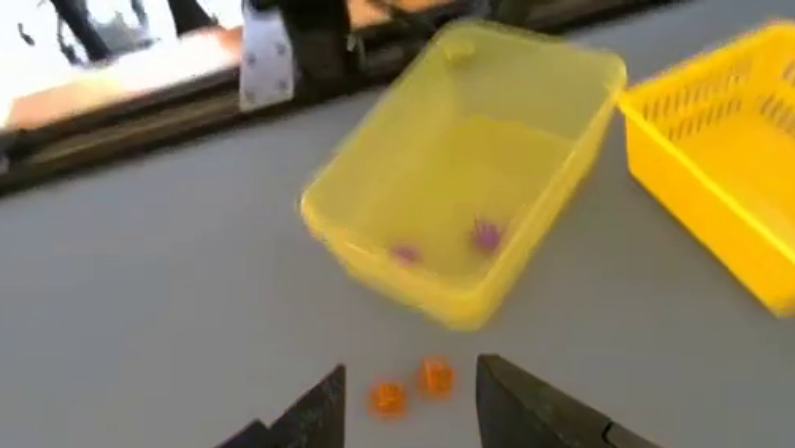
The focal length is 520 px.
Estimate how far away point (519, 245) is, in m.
0.276
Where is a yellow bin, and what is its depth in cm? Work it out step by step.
Pixel: (740, 121)
Endpoints: (737, 38), (737, 277)
Apparent size = 277 - 38 = 239 px
Actual size ≈ 14.2 cm
Distance = focal length · actual size / apparent size = 520 · 14.2 / 239 = 30.9 cm
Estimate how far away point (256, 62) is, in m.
0.463
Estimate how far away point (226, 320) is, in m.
0.356
